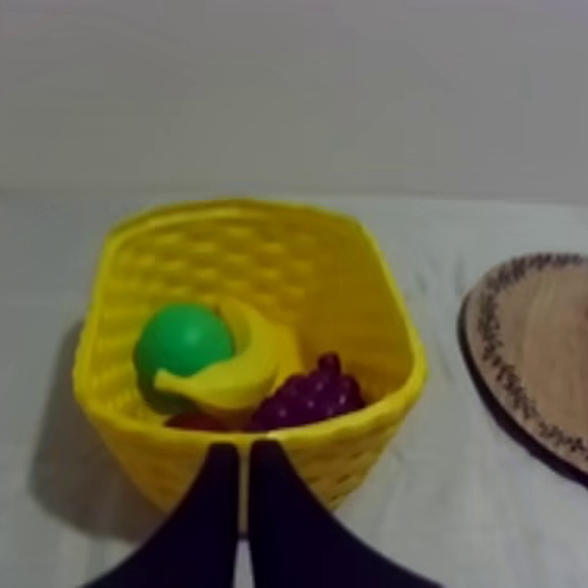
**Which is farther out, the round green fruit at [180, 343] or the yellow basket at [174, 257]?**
The yellow basket, I'd say.

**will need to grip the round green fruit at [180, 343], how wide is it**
Approximately 6.4 cm.

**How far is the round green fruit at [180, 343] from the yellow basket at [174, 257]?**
roughly 8.7 cm

